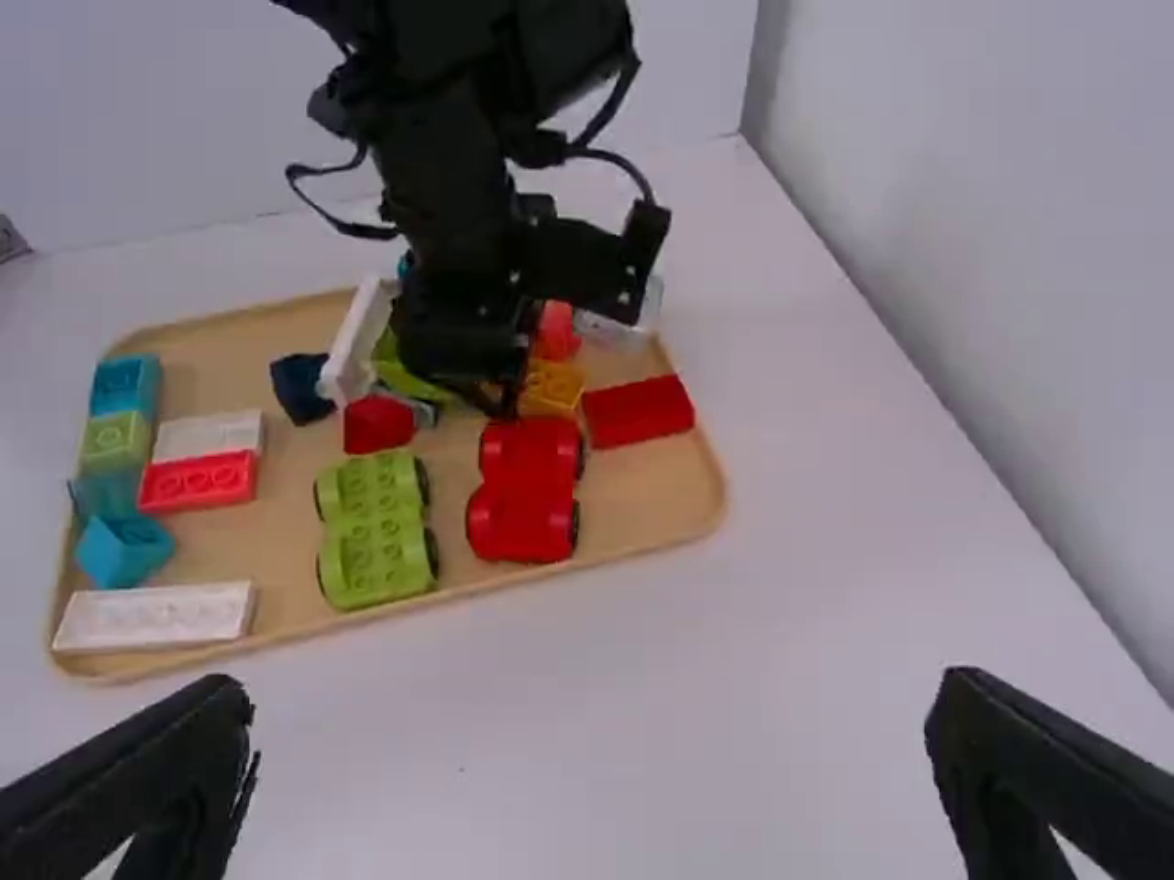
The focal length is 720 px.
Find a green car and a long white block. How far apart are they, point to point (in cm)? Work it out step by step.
Green car: at (376, 532), depth ~ 39.9 cm
Long white block: at (156, 618), depth ~ 37.9 cm
Gap across the image ~ 12.0 cm
Depth gap = 39.9 - 37.9 = 2.0 cm
Distance = sqrt(gap across the image**2 + depth gap**2) = sqrt(12.0**2 + 2.0**2) = 12.2 cm
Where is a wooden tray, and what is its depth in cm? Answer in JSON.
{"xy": [633, 497], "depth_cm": 43.3}
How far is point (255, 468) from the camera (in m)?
0.443
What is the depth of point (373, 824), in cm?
33.0
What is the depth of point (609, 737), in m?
0.352
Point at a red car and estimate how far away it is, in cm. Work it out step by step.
Pixel: (527, 516)
Edge pixels: (479, 486), (574, 492)
Size in the image = sqrt((574 - 479)**2 + (492 - 486)**2) = 95 px
True size ~ 5.4 cm
Distance = focal length * true size / size in the image = 720 * 5.4 / 95 = 40.9 cm
